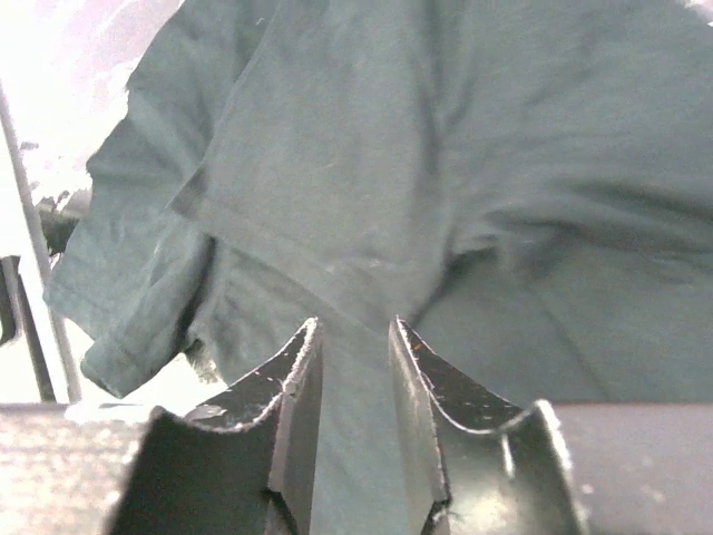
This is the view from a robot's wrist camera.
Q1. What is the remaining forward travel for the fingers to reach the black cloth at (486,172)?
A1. approximately 10.9 centimetres

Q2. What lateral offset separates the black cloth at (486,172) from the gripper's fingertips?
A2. right by 6.9 centimetres

